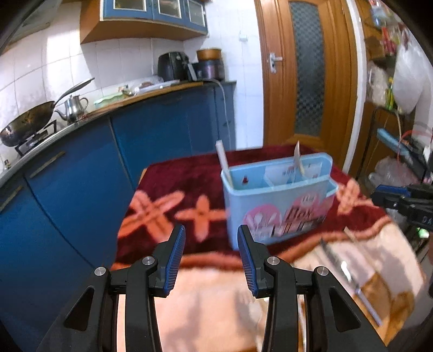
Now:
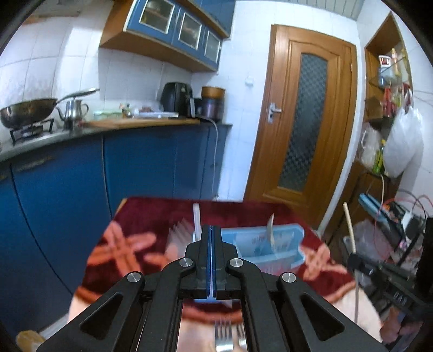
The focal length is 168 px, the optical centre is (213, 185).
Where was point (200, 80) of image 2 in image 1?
[193, 45]
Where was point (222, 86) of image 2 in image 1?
[217, 46]
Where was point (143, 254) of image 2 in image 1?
[173, 212]
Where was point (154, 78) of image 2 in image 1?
[146, 55]
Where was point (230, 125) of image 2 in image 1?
[235, 81]
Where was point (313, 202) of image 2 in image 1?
[332, 146]
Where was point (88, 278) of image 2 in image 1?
[121, 251]
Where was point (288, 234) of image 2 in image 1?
[316, 165]
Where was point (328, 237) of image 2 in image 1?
hidden
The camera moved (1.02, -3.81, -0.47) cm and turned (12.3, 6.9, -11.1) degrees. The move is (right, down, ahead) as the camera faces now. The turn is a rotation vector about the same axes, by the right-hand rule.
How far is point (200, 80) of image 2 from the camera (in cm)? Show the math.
Same point in image 1: (193, 45)
Lens distortion: too large to triangulate
Depth: about 149.4 cm
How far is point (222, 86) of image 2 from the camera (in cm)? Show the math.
Same point in image 1: (217, 46)
Lens distortion: too large to triangulate
Depth: about 143.6 cm
